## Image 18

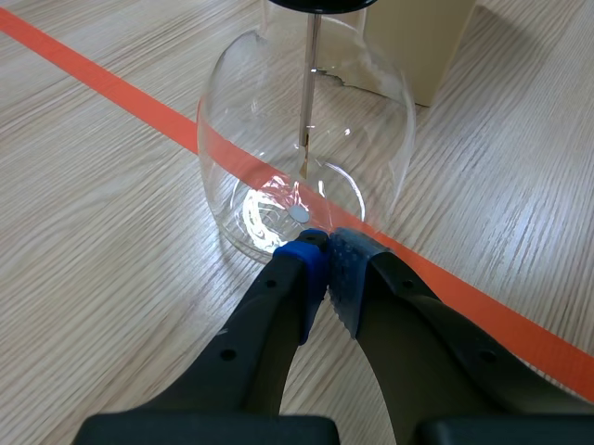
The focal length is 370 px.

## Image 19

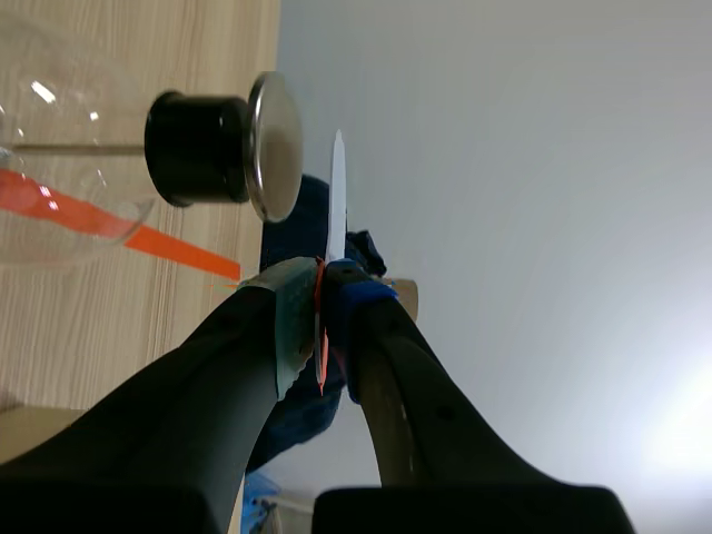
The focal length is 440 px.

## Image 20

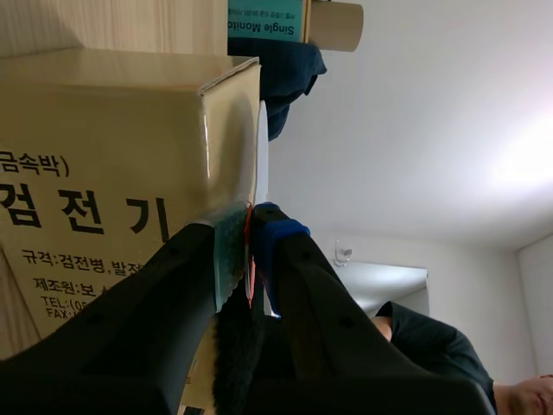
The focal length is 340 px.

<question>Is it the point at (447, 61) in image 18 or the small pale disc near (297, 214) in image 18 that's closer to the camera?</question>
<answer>the small pale disc near (297, 214) in image 18</answer>
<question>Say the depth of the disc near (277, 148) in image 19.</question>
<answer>146 millimetres</answer>
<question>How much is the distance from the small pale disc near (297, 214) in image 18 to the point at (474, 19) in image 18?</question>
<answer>274 millimetres</answer>
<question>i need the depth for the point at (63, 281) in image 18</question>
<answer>179 millimetres</answer>
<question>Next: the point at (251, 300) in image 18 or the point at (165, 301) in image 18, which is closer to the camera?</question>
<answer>the point at (251, 300) in image 18</answer>
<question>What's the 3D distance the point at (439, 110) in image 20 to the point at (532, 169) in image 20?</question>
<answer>623 millimetres</answer>
